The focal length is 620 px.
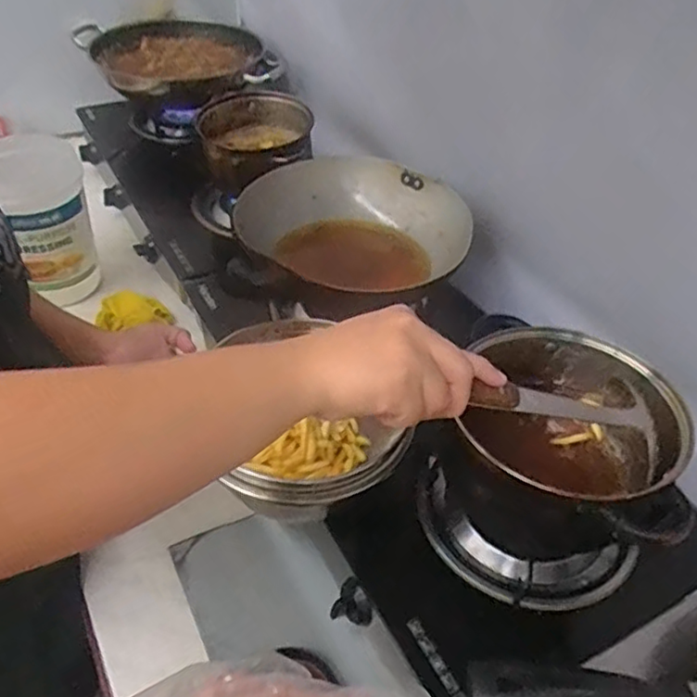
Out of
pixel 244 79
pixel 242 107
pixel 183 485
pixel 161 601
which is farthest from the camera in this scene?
pixel 244 79

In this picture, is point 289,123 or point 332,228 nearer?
point 332,228

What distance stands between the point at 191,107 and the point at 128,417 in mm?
1100

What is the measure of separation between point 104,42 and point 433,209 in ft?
2.547

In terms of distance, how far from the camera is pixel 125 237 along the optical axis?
1.104 m

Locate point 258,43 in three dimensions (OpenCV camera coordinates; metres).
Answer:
(-0.180, -0.603, 1.273)

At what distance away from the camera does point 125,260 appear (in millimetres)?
1057

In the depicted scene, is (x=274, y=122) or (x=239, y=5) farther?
(x=239, y=5)

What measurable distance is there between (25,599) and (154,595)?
0.145 m

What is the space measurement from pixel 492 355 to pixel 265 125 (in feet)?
2.096

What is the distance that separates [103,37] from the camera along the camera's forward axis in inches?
48.58

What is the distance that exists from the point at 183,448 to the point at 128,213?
36.93 inches

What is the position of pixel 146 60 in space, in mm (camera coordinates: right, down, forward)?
(-388, -552, 1225)

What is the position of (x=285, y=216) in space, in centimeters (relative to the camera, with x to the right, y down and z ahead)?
(-9.1, -19.0, 91.6)

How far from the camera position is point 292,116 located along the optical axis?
110.0cm

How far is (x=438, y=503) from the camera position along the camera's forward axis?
69.2 cm

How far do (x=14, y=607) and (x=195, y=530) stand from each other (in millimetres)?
204

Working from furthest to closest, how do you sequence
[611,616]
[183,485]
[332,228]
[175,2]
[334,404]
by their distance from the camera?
1. [175,2]
2. [332,228]
3. [611,616]
4. [334,404]
5. [183,485]

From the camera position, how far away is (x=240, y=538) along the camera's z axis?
0.714m

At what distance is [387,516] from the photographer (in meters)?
0.696

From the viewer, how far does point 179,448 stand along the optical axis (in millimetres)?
298

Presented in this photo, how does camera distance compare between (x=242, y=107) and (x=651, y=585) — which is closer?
(x=651, y=585)

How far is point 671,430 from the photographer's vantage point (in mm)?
561
